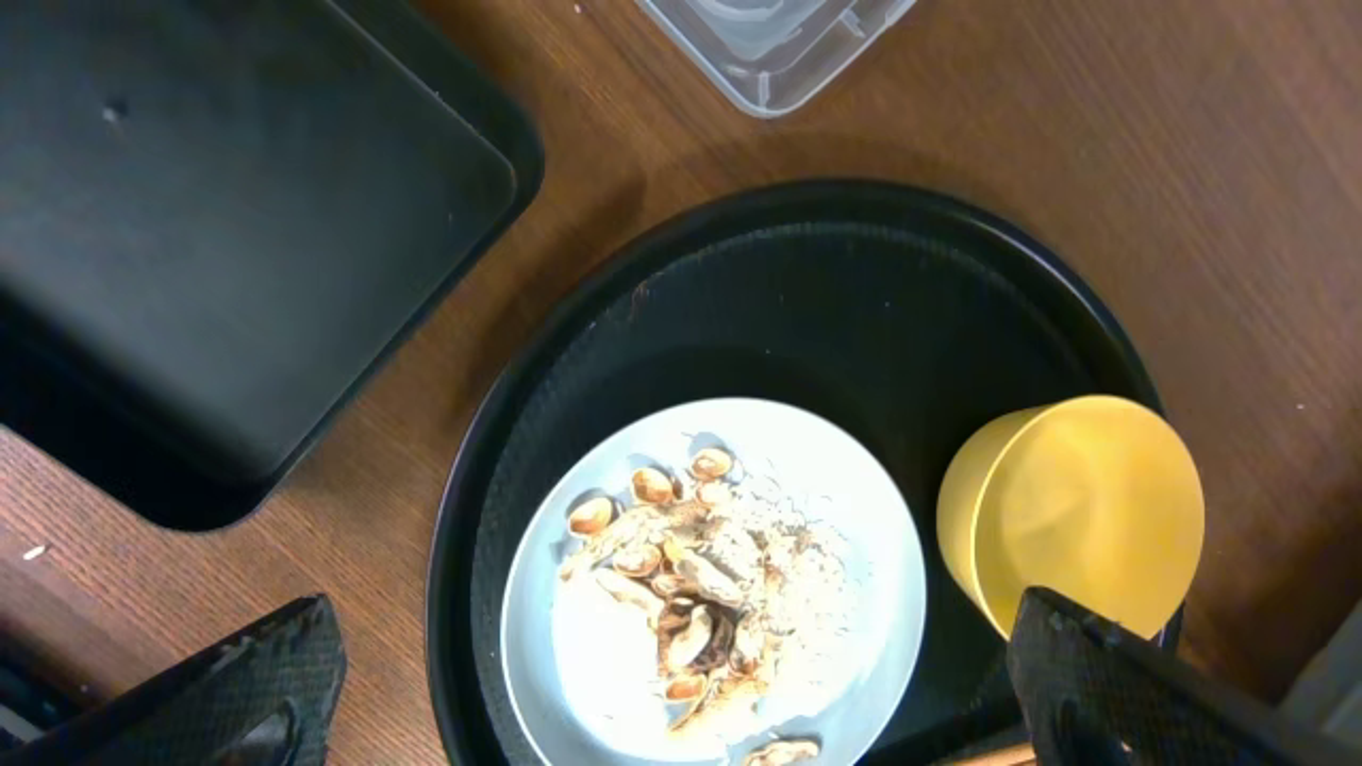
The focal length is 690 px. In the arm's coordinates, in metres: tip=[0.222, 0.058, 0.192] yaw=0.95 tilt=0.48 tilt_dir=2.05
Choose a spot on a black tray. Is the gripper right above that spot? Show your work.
Black tray: pixel (848, 298)
Spot straight below the gripper: (568, 450)
Offset right in the picture: about 0.127 m
Offset up in the picture: about 0.067 m
Picture right, in the arm's axes = (cos(yaw), sin(yaw)) = (cos(0.95), sin(0.95)) = (0.582, 0.813)
Picture up, in the arm's axes = (-sin(yaw), cos(yaw)) = (-0.813, 0.582)
Move = offset right * picture right + offset up * picture up = 0.127 * (0.582, 0.813) + 0.067 * (-0.813, 0.582) = (0.019, 0.142) m
Target = tip + move = (0.222, 0.058) + (0.019, 0.142) = (0.241, 0.200) m
Distance to move = sqrt(0.019^2 + 0.142^2) = 0.143 m
Lined up (within 0.02 m)? 0.143 >= 0.02, so no
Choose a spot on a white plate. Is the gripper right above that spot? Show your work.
White plate: pixel (569, 662)
Spot straight below the gripper: (568, 450)
Offset right in the picture: about 0.001 m
Offset up in the picture: about -0.092 m
Picture right, in the arm's axes = (cos(yaw), sin(yaw)) = (cos(0.95), sin(0.95)) = (0.582, 0.813)
Picture up, in the arm's axes = (-sin(yaw), cos(yaw)) = (-0.813, 0.582)
Move = offset right * picture right + offset up * picture up = 0.001 * (0.582, 0.813) + (-0.092) * (-0.813, 0.582) = (0.075, -0.053) m
Target = tip + move = (0.222, 0.058) + (0.075, -0.053) = (0.297, 0.005) m
Distance to move = sqrt(0.075^2 + (-0.053)^2) = 0.092 m
Lined up (within 0.02 m)? 0.092 >= 0.02, so no
